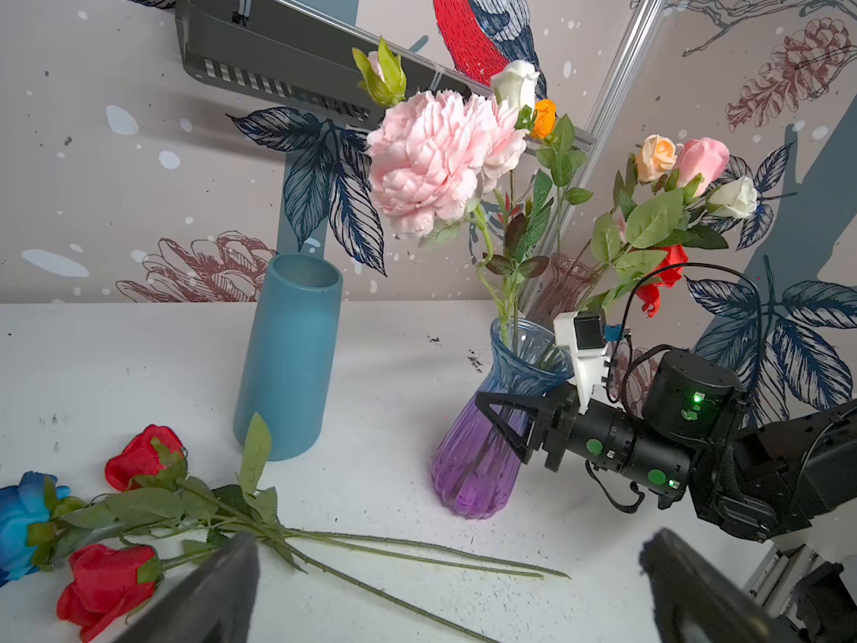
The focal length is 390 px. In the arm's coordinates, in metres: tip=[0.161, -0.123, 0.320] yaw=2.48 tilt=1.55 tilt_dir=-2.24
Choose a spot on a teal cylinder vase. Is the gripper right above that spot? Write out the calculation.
Teal cylinder vase: at (288, 365)
Spot straight below the gripper: below the picture
Offset right in the picture: about -0.108 m
Offset up in the picture: about 0.274 m
Picture right, in the arm's axes = (cos(yaw), sin(yaw)) = (cos(2.48), sin(2.48)) = (-0.789, 0.614)
Picture up, in the arm's axes = (-sin(yaw), cos(yaw)) = (-0.614, -0.789)
Move = offset right * picture right + offset up * picture up = -0.108 * (-0.789, 0.614) + 0.274 * (-0.614, -0.789) = (-0.083, -0.282) m
Target = tip + move = (0.161, -0.123) + (-0.083, -0.282) = (0.078, -0.405) m
Length of the move = sqrt((-0.083)^2 + (-0.282)^2) = 0.294 m
Lined up (within 0.02 m)? 0.294 >= 0.02, so no
